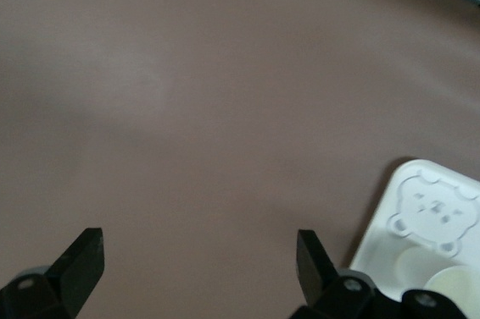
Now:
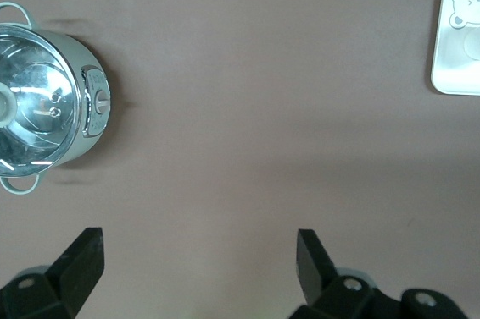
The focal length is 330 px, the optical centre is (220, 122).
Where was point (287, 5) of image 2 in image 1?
[186, 117]
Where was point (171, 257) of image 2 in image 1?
out of view
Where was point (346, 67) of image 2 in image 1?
[234, 227]
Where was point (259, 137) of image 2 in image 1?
hidden
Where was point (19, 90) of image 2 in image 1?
out of view
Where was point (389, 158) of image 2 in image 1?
out of view
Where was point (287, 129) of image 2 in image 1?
[131, 275]
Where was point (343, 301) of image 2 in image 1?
on the gripper
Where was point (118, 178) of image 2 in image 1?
out of view
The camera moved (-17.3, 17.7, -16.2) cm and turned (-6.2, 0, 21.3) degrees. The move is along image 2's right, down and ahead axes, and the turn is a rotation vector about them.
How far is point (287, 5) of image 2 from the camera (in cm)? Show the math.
Same point in image 1: (186, 117)
Lens distortion: small
With the camera's turn undone = (186, 117) rotated by (6.2, 0, -21.3) degrees = (180, 95)
Parallax in x = 180 - 287 = -107 px
Pixels from centre = 180 - 220 = -40 px
Depth = (focal length * move right - pixels from centre * move ahead) / parallax = (330 * (-17.3) - (-40) * (-16.2)) / (-107) = (-5709 - 648) / (-107) = -6357 / (-107) = 59.4 cm
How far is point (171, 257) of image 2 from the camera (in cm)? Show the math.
Same point in image 1: out of view, so can't triangulate
Depth ~ 67.5 cm
